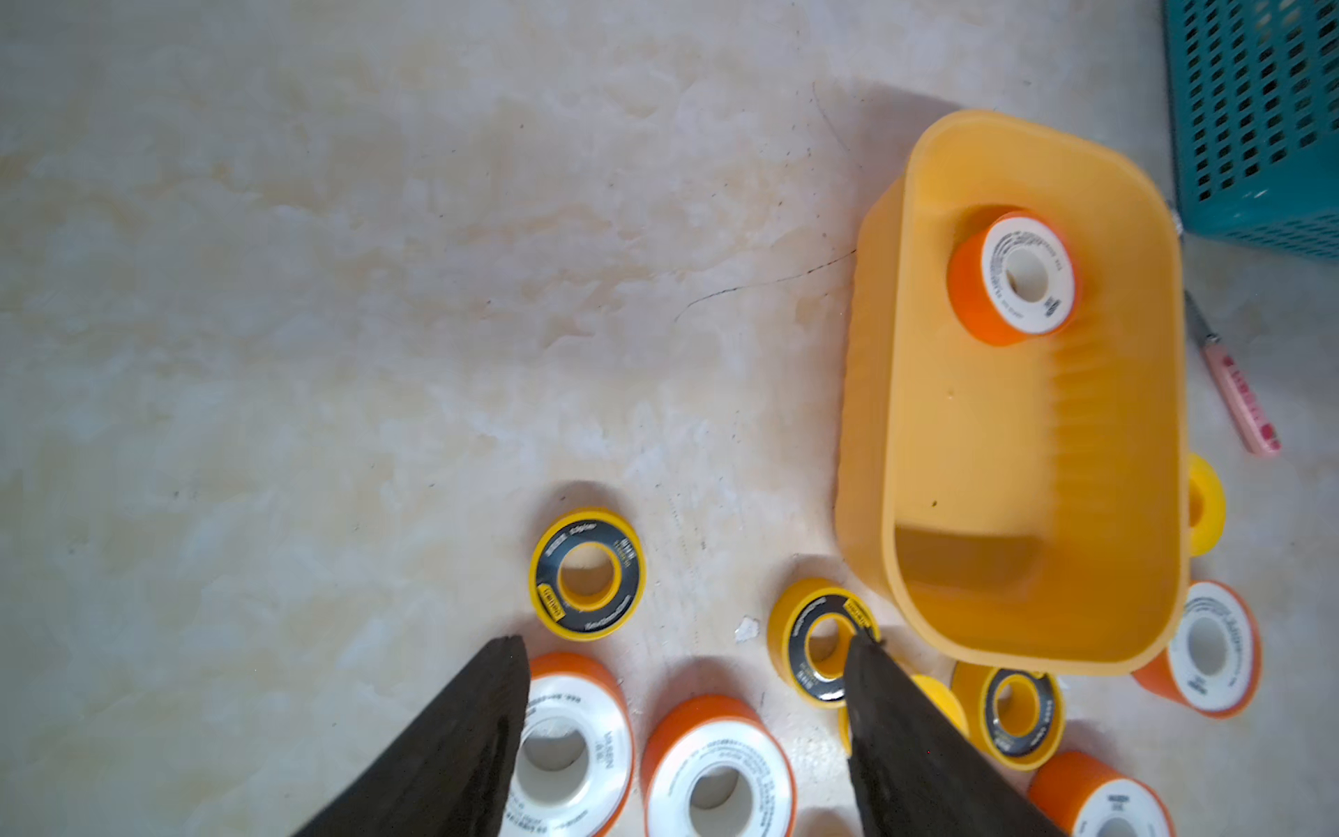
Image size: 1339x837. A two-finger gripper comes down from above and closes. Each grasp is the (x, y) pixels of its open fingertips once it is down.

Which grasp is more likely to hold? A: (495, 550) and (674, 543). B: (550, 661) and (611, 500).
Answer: A

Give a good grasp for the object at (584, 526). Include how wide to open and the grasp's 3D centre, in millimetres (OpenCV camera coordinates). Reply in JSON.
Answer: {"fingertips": [[509, 575], [661, 564]], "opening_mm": 72, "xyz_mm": [-41, 74, 226]}

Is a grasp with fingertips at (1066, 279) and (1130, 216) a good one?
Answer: Yes

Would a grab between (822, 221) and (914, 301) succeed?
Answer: Yes

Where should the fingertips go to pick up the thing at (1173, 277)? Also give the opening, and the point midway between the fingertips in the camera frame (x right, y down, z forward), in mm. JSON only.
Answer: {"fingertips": [[816, 280], [913, 355]], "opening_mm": 61, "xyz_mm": [96, -41, 235]}

